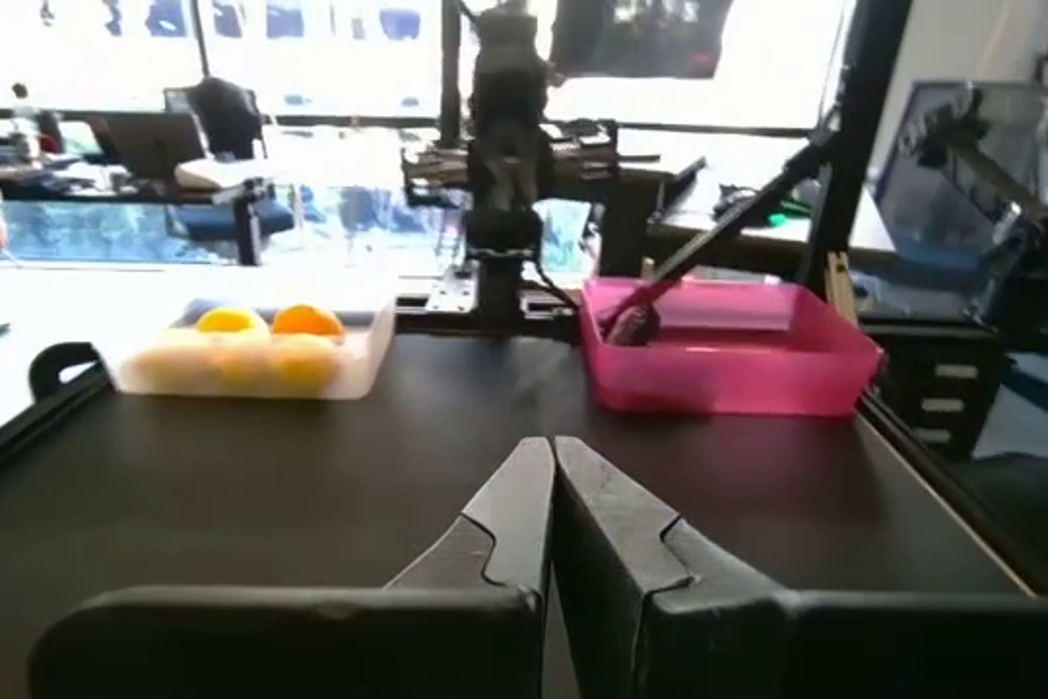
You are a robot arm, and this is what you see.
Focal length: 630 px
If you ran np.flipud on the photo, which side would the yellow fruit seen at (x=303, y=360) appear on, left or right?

left

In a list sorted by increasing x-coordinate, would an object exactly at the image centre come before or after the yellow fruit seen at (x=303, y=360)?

after

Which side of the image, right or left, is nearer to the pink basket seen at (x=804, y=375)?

right

